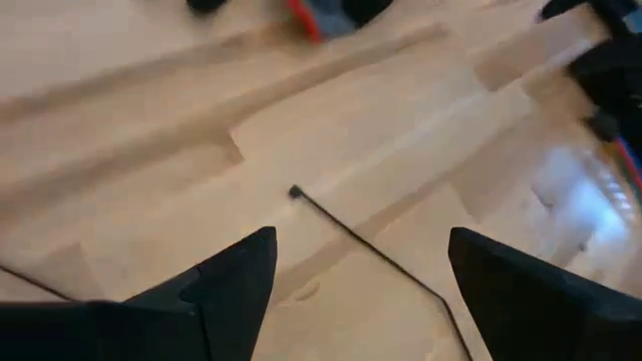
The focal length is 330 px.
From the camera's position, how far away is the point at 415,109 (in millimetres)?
292

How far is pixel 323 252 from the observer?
22.0 cm

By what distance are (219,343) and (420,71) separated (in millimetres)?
303

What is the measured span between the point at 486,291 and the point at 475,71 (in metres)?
0.33

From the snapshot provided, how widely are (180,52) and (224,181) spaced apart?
0.10 m

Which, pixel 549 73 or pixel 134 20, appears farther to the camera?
pixel 549 73

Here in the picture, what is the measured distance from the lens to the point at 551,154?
351 millimetres

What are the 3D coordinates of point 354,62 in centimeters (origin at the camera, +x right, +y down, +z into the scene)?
(2.6, -10.4, 27.9)

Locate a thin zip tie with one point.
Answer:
(362, 241)

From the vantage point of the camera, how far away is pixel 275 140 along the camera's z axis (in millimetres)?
230

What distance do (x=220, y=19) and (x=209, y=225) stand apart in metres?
0.15

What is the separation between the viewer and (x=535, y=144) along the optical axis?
34.5 cm

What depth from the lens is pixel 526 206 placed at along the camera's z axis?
1.026 feet

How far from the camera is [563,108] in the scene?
0.38 m

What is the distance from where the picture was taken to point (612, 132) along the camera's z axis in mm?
381

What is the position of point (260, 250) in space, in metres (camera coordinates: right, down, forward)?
(-0.017, 0.018, 0.087)

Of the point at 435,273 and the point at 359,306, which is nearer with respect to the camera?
the point at 359,306

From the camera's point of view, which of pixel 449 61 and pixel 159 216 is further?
pixel 449 61
